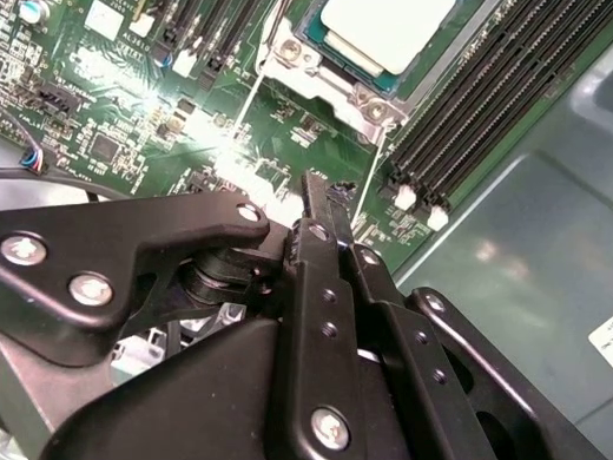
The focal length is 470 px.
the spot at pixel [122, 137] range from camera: 215 mm.
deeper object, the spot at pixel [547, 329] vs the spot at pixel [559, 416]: The spot at pixel [547, 329].
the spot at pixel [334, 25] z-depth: 188 mm.
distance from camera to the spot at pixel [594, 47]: 206 mm.
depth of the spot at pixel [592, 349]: 149 mm.
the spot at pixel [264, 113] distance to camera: 213 mm.
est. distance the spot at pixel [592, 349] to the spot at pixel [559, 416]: 61 mm.
